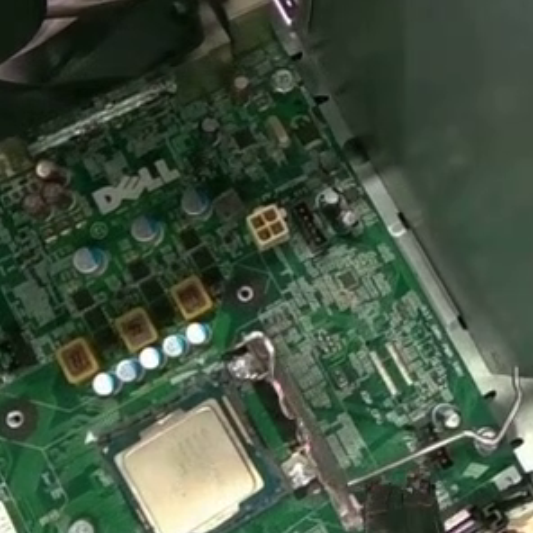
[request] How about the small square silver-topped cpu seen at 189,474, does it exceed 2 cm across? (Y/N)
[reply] Y
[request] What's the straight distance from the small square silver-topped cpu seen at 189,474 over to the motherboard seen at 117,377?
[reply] 3.6 cm
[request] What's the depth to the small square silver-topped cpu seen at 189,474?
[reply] 20.4 cm
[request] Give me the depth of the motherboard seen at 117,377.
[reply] 21.0 cm
